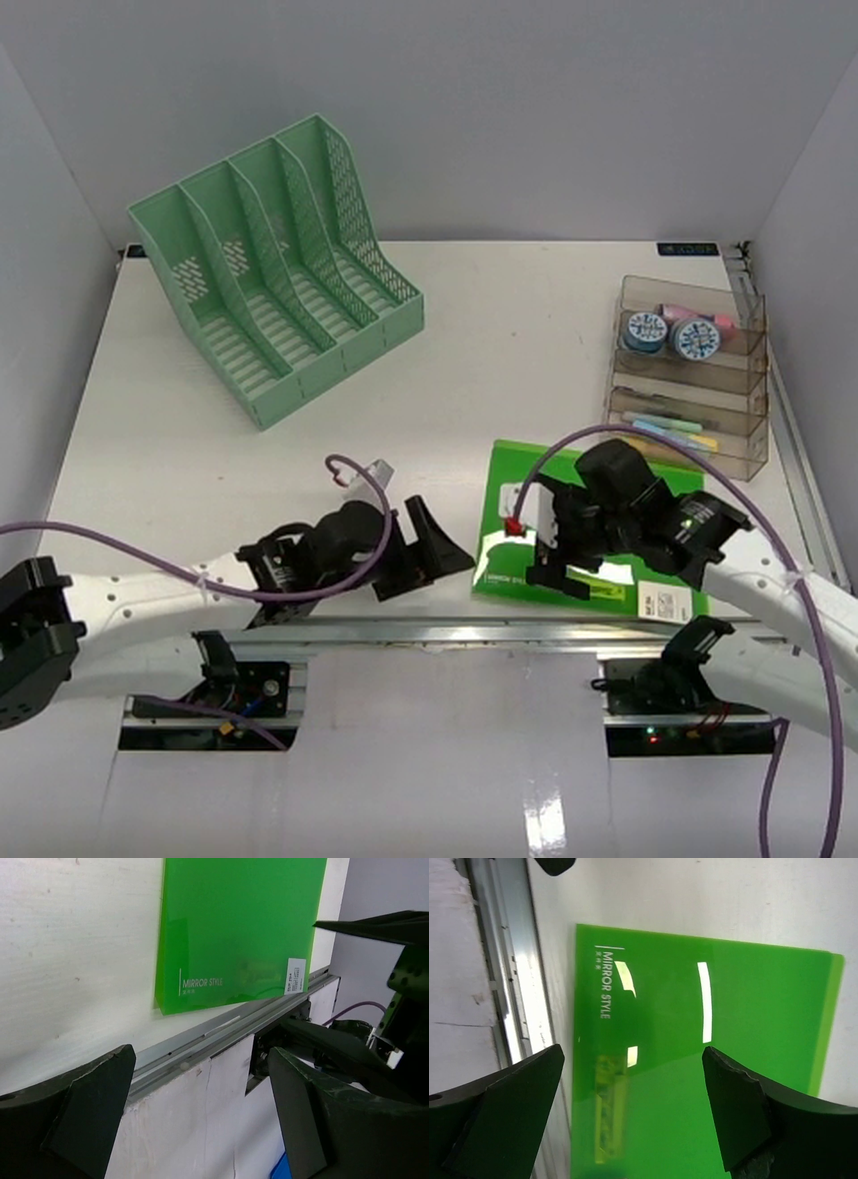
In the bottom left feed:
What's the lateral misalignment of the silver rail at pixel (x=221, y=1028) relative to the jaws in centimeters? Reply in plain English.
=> Just about 1.9 cm right.
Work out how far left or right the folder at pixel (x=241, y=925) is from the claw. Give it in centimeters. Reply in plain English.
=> It's 3.7 cm right.
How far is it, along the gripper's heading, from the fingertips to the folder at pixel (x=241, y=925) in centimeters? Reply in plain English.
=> That'd be 16.7 cm.
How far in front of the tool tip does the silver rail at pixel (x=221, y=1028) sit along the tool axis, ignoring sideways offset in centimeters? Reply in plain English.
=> Roughly 11.2 cm ahead of the tips.
